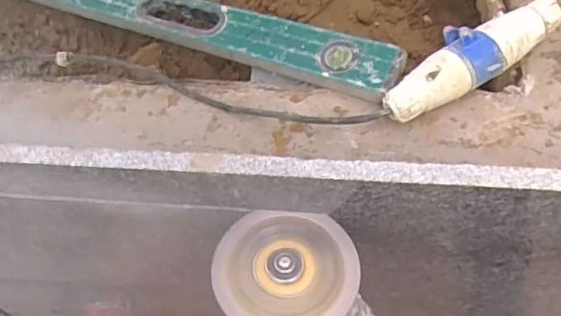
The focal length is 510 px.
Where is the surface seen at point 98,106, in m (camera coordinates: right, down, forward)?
(-0.203, -0.057, 0.556)

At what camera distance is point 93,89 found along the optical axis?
0.574 m

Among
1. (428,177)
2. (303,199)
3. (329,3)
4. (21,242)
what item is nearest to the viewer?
(428,177)

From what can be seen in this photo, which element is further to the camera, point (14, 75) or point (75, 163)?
point (14, 75)

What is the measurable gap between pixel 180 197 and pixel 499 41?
0.336 m

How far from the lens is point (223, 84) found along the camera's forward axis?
0.570 meters

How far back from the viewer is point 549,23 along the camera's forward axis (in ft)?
1.684

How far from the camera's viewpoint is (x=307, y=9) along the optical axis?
0.778m

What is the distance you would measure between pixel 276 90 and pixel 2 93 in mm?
319

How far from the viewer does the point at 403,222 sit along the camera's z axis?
41.5cm

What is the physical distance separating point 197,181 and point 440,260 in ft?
0.766

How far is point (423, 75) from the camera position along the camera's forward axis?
49.2 cm

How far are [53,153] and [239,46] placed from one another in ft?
0.842

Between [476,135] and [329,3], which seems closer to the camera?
[476,135]

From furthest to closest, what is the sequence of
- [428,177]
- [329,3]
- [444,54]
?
[329,3] > [444,54] > [428,177]

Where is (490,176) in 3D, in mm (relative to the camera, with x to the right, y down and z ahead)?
(142, 12, 359)

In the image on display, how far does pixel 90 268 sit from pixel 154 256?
0.120 metres

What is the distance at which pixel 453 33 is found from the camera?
0.504 meters

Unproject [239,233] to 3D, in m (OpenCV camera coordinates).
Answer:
(-0.032, 0.059, 0.404)

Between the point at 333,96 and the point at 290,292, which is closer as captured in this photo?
the point at 290,292

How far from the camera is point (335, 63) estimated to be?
0.538m

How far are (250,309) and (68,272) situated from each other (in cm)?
37.8

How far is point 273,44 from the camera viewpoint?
22.29 inches
